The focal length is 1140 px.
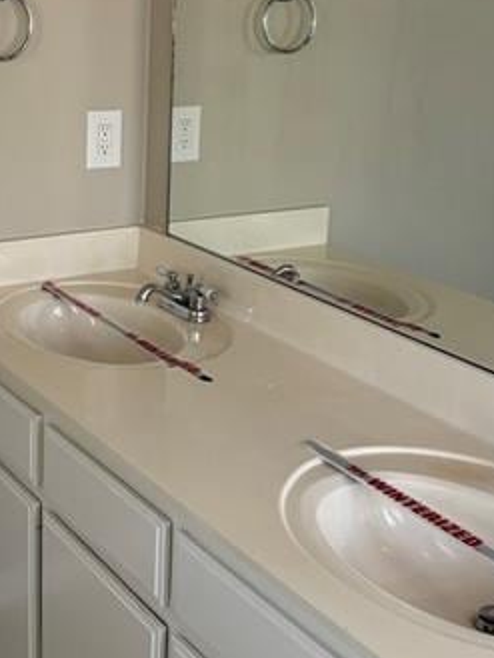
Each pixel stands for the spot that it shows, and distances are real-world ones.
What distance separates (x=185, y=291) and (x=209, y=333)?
15cm

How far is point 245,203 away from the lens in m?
2.35

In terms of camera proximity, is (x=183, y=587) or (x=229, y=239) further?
(x=229, y=239)

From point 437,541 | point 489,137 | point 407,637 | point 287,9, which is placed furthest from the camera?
point 287,9

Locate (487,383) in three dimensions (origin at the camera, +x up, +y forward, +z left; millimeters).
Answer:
(-80, 1781, -363)

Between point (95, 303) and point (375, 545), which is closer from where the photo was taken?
point (375, 545)

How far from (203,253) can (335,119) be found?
0.41 meters

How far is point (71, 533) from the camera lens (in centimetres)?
189

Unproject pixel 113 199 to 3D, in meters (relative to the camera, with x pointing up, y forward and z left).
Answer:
(0.29, 2.52, 0.30)

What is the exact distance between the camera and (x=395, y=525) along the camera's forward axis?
5.29 ft

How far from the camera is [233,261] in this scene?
2.32 m

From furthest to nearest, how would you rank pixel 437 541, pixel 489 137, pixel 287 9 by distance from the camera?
pixel 287 9 > pixel 489 137 > pixel 437 541

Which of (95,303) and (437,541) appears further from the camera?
(95,303)

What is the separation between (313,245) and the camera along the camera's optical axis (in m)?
2.20

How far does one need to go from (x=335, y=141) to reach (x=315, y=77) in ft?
0.45

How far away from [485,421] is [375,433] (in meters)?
0.17

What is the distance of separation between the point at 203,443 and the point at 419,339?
0.42m

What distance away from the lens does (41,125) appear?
2.36 metres

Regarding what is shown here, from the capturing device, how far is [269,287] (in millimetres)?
2225

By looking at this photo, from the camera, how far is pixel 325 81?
2198 millimetres

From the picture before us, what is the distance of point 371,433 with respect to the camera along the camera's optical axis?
1811mm

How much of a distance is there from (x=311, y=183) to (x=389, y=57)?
0.99 ft

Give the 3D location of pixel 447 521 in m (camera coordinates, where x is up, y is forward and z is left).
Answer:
(-0.25, 1.58, -0.27)
